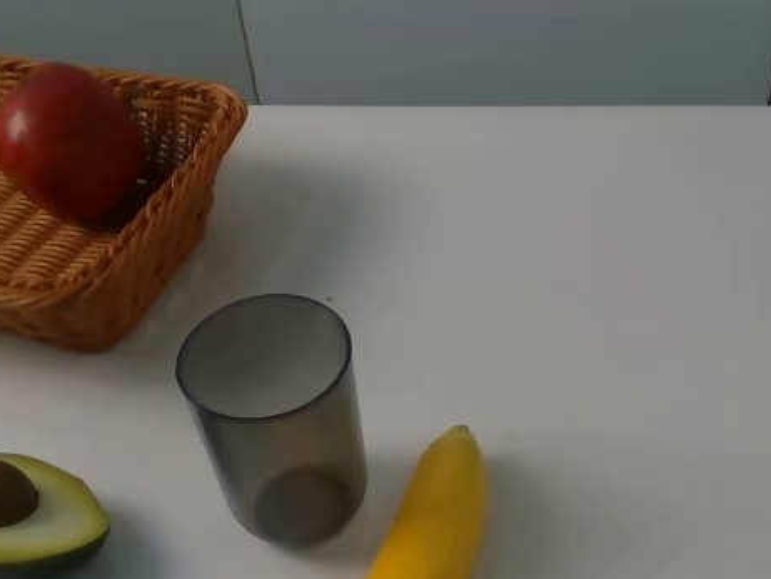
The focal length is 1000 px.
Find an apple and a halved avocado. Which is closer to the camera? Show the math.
Apple: at (69, 146), depth ≈ 54.4 cm
Halved avocado: at (50, 538), depth ≈ 40.4 cm
Depths: 40.4 < 54.4
Answer: halved avocado
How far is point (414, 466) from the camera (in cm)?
45.8
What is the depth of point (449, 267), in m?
0.543
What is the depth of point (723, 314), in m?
0.497
